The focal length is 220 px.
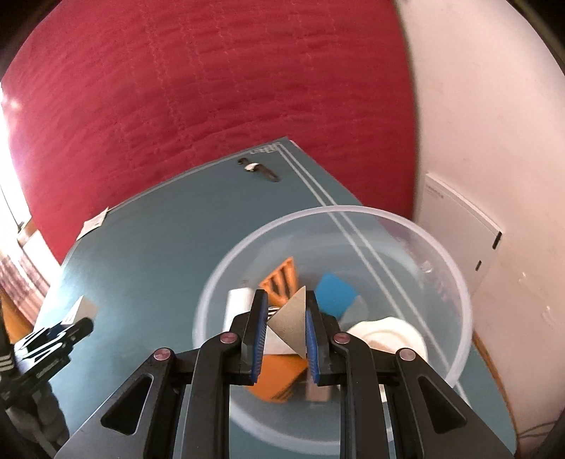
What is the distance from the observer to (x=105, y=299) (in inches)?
10.08

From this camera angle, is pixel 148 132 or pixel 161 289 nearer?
pixel 161 289

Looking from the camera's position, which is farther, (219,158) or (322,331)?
(219,158)

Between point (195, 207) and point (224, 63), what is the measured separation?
1.377 feet

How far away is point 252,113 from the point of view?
21.33 inches

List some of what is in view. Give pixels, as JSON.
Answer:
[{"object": "clear bowl", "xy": [456, 282]}]

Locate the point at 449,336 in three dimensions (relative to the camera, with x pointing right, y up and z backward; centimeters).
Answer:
(12.8, -7.5, -11.9)

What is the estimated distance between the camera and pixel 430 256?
0.555 ft

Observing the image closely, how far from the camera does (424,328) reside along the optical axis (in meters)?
0.14

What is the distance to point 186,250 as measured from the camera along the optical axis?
0.979ft

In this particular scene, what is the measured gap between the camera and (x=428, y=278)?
17.1 cm

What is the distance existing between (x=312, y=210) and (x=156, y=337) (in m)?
0.23

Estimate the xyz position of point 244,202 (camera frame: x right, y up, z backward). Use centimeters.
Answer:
(-6.5, 6.3, -36.2)

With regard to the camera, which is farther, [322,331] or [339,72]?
[339,72]

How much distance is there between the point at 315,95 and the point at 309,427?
699 mm

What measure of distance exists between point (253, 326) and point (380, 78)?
770mm

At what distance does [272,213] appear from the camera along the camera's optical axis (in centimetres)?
31.8

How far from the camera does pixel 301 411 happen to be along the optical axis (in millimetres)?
123
